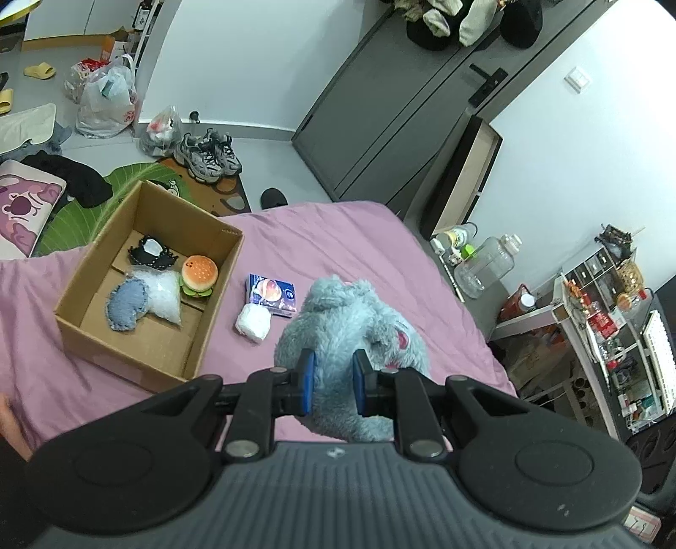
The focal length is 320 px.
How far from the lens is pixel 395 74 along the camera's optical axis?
3.831ft

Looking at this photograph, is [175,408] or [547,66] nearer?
[175,408]

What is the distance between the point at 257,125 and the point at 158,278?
1.353m

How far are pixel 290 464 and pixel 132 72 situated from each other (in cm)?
143.5

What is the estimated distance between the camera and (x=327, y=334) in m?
0.147

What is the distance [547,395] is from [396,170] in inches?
43.22

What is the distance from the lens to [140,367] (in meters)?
0.236

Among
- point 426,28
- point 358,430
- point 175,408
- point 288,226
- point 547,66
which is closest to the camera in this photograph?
point 175,408

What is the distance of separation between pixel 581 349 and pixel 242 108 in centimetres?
157.6

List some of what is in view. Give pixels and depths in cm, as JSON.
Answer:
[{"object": "pink bed", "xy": [347, 249], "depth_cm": 59.9}, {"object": "blue-grey plush toy", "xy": [351, 321], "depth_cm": 15.3}]

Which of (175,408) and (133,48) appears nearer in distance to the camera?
(175,408)

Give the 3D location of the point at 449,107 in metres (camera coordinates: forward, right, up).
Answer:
(1.064, 0.461, 0.699)

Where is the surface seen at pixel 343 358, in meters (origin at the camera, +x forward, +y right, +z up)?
(0.143, 0.004, -0.035)

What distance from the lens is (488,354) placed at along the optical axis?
672mm

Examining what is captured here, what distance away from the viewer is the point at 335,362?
0.465ft

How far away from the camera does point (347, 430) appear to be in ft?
0.465

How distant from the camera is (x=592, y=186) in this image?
0.780m

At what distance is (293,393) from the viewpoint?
0.325 ft
